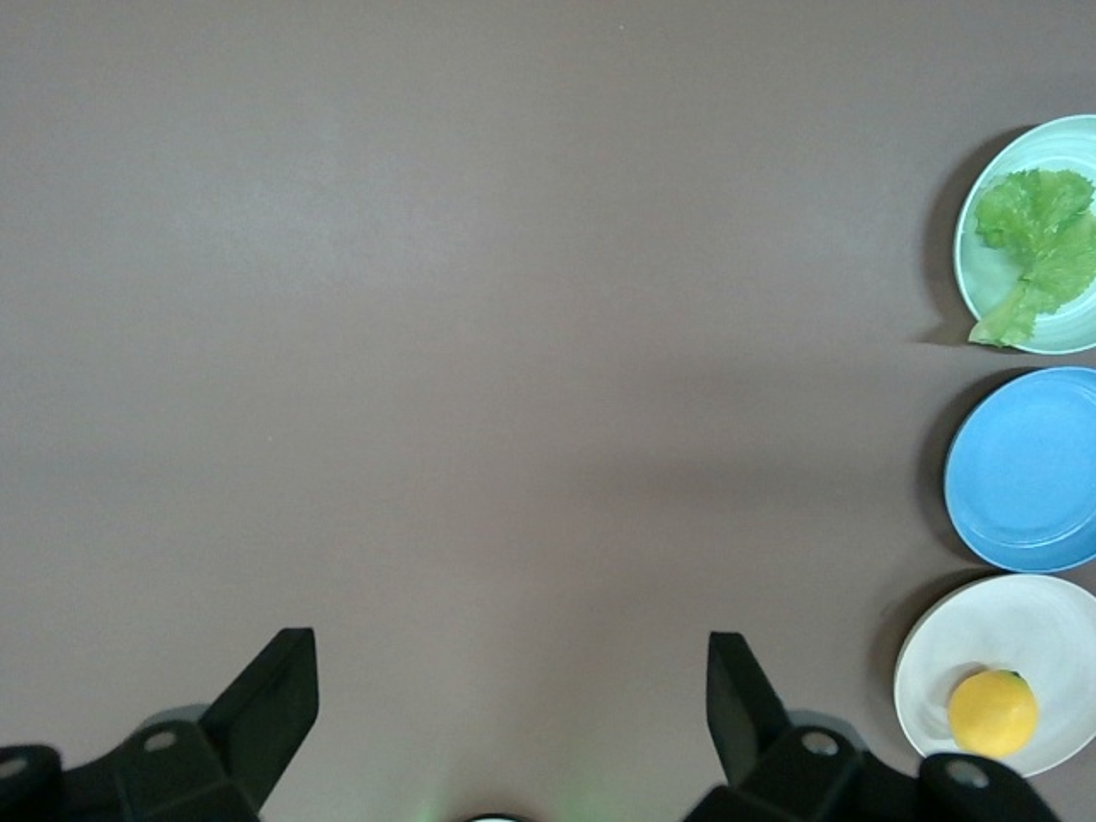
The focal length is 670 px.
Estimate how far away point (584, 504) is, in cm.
62.9
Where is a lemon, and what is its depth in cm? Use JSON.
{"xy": [994, 713], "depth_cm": 62.9}
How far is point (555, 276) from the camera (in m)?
0.588
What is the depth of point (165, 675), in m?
0.658
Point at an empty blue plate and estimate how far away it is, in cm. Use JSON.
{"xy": [1028, 471], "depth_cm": 62.4}
